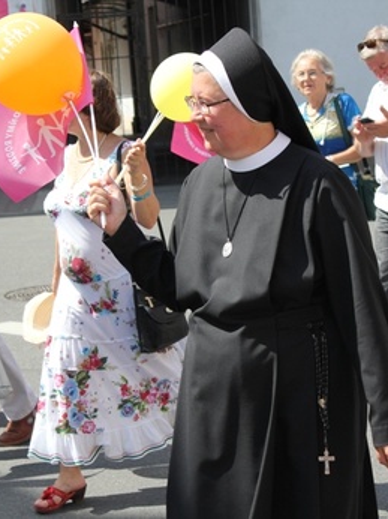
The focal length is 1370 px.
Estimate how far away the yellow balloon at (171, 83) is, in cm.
510.5
